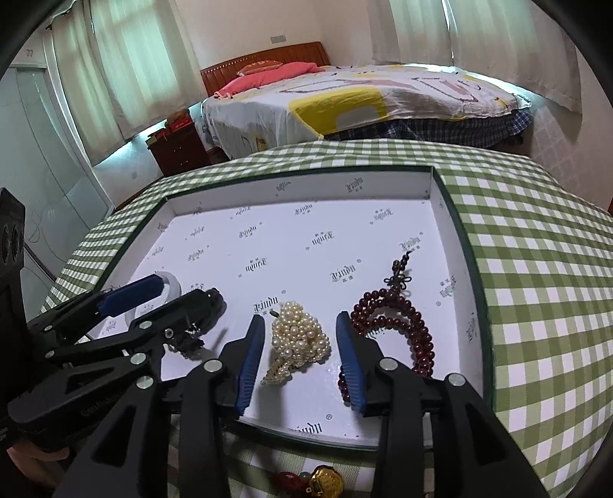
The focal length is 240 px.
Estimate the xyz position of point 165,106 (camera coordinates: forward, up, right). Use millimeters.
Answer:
(1575, 1481, -1254)

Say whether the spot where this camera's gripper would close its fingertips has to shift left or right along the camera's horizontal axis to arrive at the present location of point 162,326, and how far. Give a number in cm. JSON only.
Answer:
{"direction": "left", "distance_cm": 7.1}

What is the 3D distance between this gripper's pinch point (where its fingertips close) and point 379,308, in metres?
0.050

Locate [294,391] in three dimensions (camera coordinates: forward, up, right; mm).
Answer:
(119, -72, -2)

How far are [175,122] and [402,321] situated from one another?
222.8 cm

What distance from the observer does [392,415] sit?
0.168 feet

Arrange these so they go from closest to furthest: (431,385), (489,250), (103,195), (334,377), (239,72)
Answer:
(431,385), (334,377), (489,250), (239,72), (103,195)

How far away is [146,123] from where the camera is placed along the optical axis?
5.140ft

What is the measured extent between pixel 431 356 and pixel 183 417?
0.379 ft

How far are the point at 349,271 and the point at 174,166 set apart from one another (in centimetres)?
214.3

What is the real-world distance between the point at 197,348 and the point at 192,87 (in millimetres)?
2391

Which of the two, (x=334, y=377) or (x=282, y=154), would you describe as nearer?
(x=334, y=377)

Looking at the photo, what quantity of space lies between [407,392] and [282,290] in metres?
0.121

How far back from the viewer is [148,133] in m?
1.693

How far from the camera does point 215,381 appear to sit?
6.9cm

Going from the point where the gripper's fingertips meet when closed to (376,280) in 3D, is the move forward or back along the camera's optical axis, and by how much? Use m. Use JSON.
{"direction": "forward", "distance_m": 0.025}

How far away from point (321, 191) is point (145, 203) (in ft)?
1.223

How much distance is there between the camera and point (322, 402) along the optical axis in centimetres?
11.1

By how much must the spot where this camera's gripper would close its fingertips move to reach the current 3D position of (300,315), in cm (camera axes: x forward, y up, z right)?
(-0.6, 0.9, 0.0)

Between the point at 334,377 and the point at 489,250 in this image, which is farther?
the point at 489,250

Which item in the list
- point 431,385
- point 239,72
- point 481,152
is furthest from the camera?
point 239,72

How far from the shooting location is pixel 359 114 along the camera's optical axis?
404 mm

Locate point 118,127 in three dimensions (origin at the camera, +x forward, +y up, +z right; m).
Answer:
(1.411, 1.258, -1.666)

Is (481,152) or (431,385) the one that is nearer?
(431,385)

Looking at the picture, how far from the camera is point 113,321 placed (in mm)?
189

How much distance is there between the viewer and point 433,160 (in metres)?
0.288

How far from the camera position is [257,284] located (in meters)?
0.178
